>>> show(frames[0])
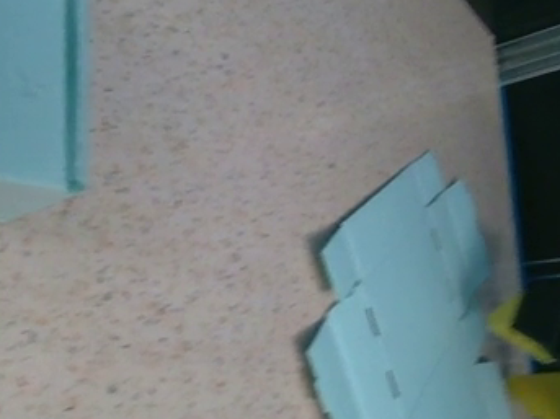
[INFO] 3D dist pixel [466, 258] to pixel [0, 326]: 449 millimetres.
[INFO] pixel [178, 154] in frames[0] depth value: 291 millimetres.
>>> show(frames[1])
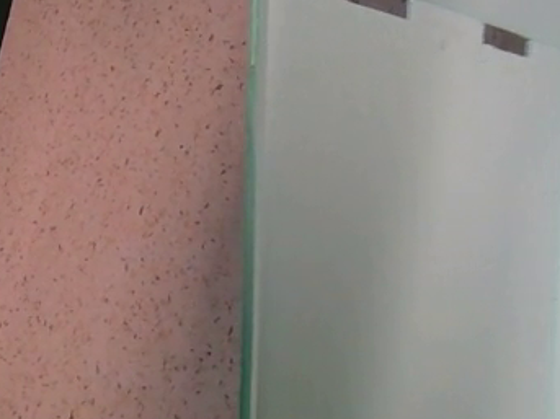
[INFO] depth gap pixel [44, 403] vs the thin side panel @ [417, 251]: 180 millimetres.
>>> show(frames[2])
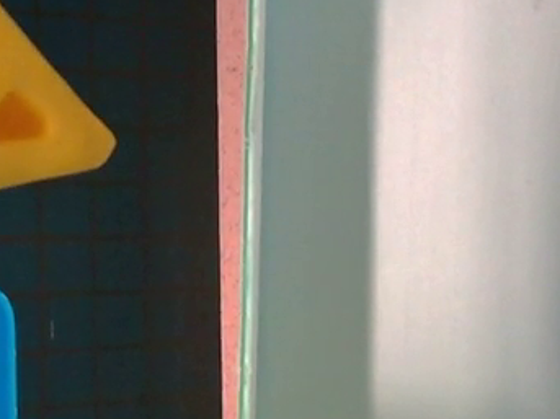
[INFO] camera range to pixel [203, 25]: 459 millimetres.
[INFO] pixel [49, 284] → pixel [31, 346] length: 42 millimetres.
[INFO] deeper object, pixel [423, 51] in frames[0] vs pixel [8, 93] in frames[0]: Pixel [423, 51] in frames[0].
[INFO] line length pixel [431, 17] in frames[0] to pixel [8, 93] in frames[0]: 517 millimetres.
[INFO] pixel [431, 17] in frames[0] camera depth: 618 millimetres.
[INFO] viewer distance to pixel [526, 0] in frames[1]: 160 millimetres.
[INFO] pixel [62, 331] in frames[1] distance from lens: 329 millimetres.
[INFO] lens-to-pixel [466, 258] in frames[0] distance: 571 millimetres.
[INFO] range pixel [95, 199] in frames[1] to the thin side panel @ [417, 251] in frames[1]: 230 millimetres.
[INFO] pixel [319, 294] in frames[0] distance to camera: 367 millimetres.
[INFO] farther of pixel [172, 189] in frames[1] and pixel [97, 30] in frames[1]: Pixel [97, 30] in frames[1].
